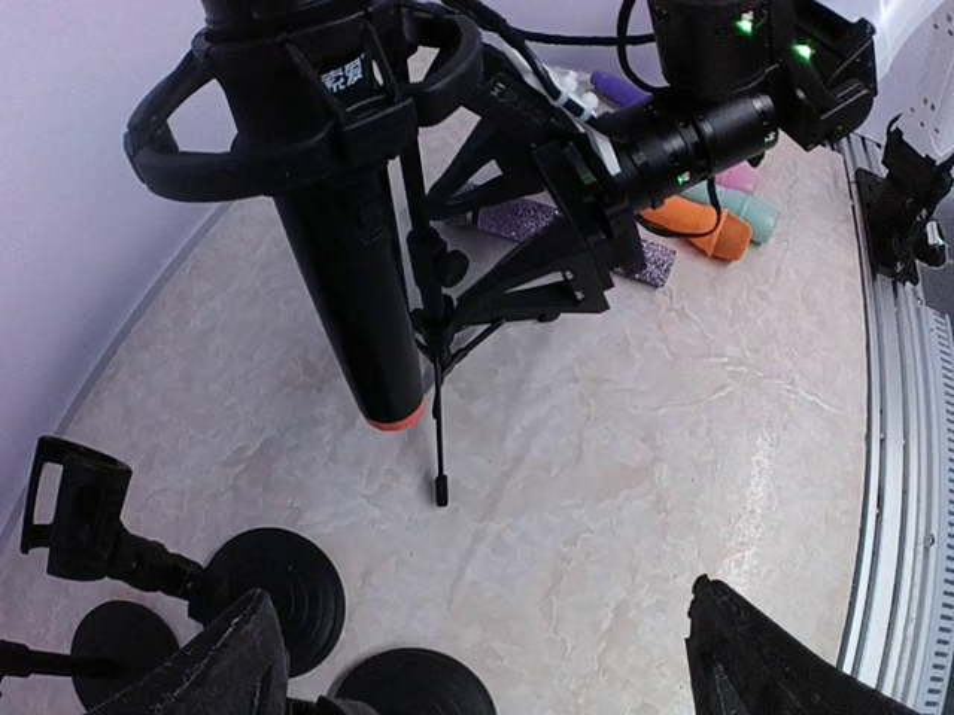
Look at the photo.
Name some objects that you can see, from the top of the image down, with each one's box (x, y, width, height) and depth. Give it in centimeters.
- purple marker: [590, 72, 61, 37], 61.4 cm
- pink cup: [716, 162, 43, 33], 49.4 cm
- orange plastic cup: [642, 197, 111, 64], 45.6 cm
- purple glitter tube: [476, 198, 199, 89], 47.7 cm
- black round disc: [207, 527, 139, 151], 32.4 cm
- black round disc: [70, 600, 109, 111], 30.0 cm
- black round disc: [335, 648, 160, 67], 30.0 cm

